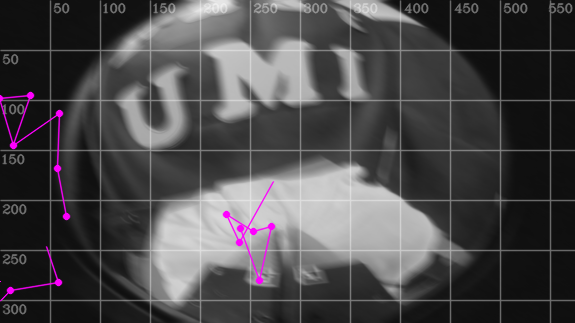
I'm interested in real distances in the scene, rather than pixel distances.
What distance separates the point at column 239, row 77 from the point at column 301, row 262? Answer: 0.483 m.
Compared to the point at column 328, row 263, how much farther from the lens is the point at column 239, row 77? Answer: 0.297 m.
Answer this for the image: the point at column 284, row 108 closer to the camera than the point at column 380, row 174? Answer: Yep.
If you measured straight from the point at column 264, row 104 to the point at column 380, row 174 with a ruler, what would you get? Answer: 0.990 m.
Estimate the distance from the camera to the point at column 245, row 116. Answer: 0.443 m.
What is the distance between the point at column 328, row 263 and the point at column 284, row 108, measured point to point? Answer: 0.488 m.
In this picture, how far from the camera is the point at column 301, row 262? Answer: 0.076 m.
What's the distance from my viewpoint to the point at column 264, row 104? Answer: 0.443 m.
